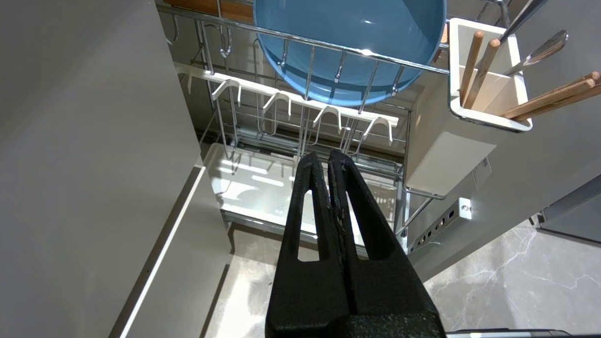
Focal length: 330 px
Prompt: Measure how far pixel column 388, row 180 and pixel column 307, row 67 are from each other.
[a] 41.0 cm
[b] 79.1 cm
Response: a

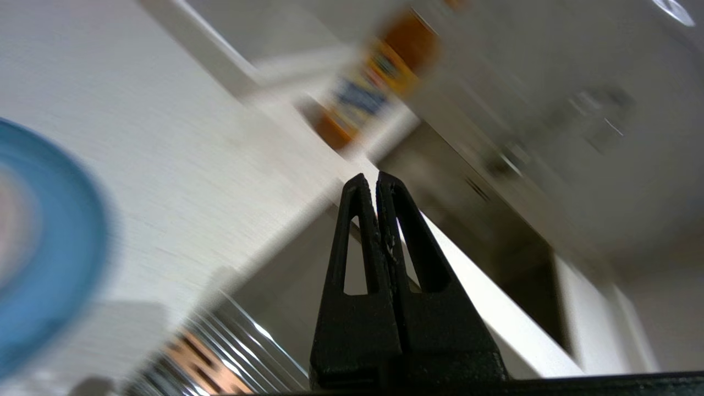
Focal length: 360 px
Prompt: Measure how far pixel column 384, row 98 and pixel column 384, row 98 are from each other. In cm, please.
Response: 0.1 cm

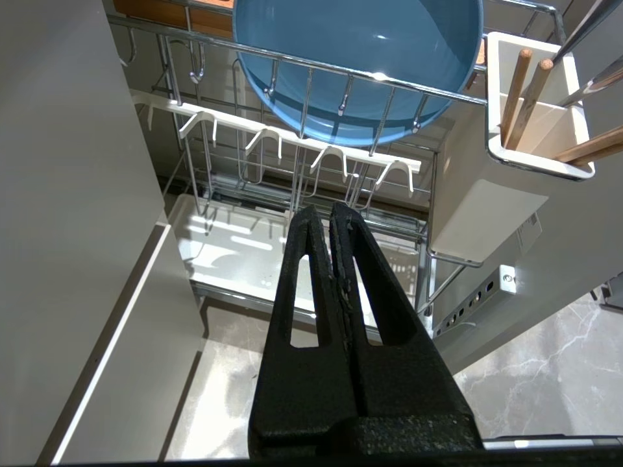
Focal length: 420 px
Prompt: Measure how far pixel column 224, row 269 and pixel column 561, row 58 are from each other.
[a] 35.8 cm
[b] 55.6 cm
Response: b

